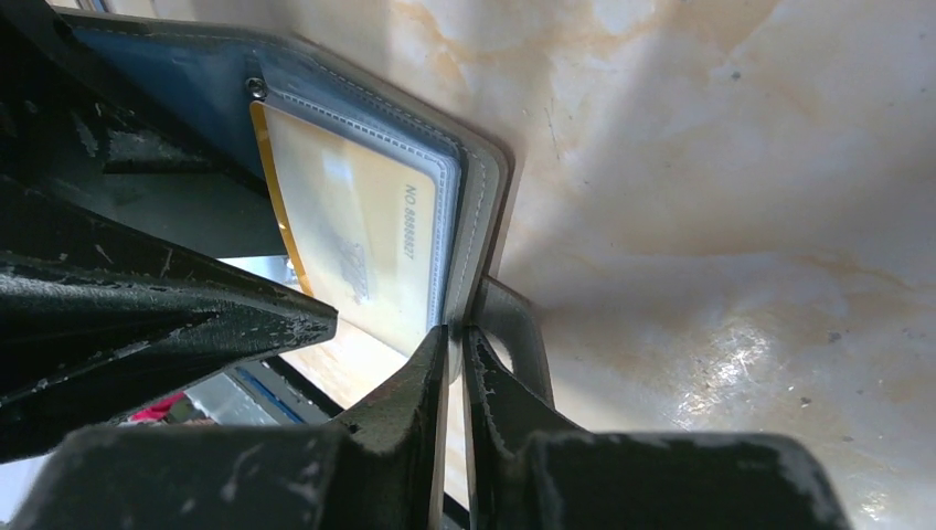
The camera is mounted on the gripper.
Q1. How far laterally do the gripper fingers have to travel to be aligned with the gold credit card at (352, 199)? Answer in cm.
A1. left: 2.8

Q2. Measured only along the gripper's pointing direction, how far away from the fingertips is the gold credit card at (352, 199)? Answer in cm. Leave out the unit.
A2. 1.8

